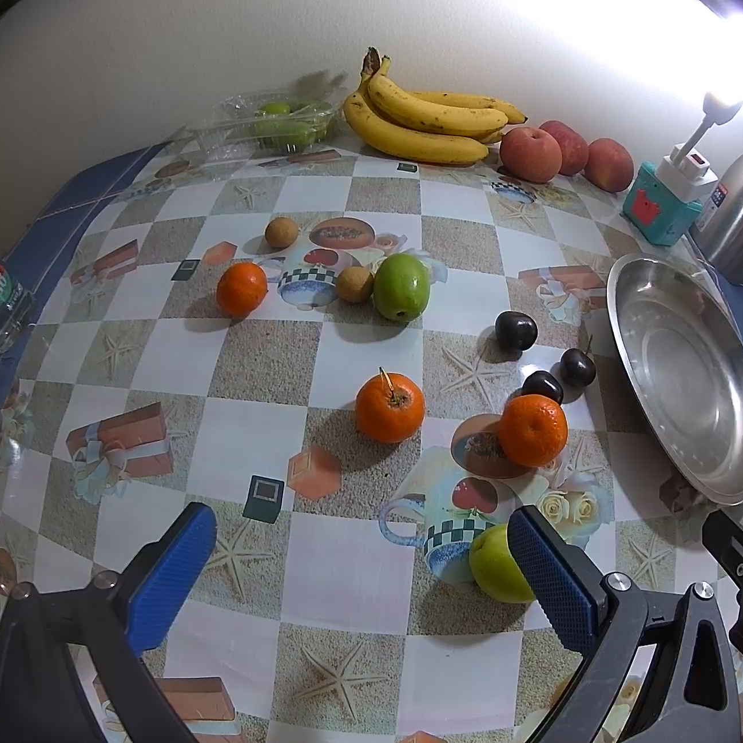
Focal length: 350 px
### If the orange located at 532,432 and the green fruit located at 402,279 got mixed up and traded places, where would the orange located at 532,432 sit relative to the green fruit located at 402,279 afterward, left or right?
Left

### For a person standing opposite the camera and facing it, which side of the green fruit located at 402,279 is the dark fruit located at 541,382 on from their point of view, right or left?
Left

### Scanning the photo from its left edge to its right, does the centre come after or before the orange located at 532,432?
Before

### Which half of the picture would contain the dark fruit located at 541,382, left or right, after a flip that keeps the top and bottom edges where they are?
Left

